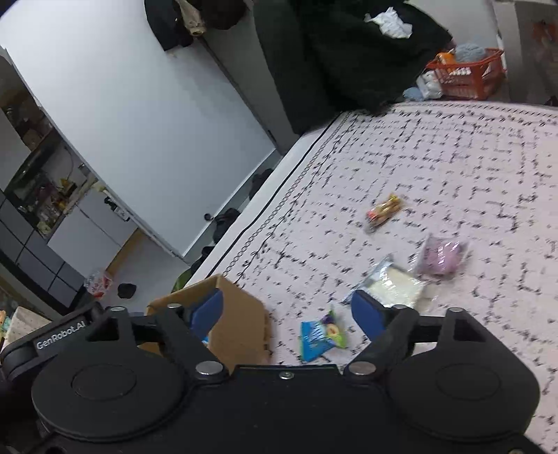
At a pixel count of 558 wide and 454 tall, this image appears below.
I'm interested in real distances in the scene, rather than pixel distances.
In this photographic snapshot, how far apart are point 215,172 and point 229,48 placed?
702 mm

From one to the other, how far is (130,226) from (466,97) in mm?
2509

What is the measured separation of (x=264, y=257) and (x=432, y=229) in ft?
0.789

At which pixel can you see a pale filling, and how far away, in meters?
(390,285), 0.228 meters

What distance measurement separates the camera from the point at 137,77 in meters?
0.977

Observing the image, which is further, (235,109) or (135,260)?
(135,260)

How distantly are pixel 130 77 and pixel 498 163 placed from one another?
142.6 centimetres

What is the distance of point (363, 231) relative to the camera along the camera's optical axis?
12.37 inches

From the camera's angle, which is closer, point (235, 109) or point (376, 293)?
point (376, 293)

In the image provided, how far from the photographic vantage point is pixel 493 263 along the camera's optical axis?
186 mm

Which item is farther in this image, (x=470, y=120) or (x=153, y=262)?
(x=153, y=262)

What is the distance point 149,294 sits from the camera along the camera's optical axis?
1.412 metres

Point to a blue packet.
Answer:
(322,335)

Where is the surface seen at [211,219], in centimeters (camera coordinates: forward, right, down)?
(138.7, -41.2, -5.9)

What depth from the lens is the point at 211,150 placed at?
4.402 feet

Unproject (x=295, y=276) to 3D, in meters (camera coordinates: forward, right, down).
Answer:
(0.331, 0.012, 0.059)

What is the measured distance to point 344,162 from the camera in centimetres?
41.6

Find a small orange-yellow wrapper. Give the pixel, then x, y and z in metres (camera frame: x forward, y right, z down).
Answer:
(383, 209), at (0.295, 0.116, -0.025)

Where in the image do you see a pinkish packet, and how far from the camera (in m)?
(441, 258), 0.207 m

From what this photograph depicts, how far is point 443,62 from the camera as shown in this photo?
37.8 centimetres

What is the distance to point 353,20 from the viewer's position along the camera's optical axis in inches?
15.63
